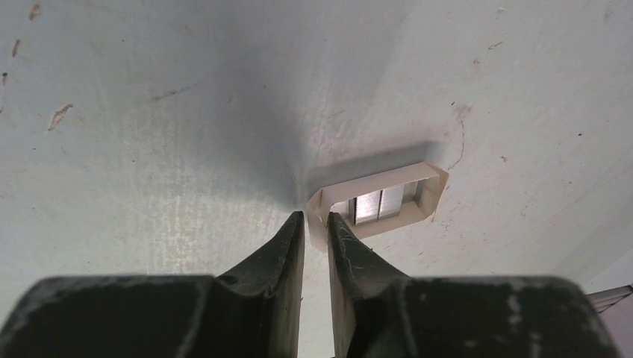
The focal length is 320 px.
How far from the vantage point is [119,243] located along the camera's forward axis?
13.3 centimetres

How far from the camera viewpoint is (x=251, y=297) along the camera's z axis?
42 mm

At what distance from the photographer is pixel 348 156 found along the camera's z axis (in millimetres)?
142

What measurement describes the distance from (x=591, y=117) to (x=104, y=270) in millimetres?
266

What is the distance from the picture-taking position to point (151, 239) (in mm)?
137

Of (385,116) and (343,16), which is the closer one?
(343,16)

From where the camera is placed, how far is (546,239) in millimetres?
286

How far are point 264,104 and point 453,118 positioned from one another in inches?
3.48

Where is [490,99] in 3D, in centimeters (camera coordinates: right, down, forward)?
(7.9, -3.7, 14.7)

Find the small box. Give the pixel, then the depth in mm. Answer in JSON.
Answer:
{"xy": [437, 195], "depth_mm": 166}

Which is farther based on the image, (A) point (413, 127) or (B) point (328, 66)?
(A) point (413, 127)

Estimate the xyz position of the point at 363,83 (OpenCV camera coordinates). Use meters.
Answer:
(0.017, -0.036, 0.120)

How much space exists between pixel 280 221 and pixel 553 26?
14.4cm

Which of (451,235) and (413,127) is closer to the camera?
(413,127)

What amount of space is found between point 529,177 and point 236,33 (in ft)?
0.653

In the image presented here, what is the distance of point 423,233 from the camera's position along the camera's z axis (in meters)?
0.208

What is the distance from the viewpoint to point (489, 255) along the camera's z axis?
0.269m

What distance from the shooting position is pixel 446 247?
233mm
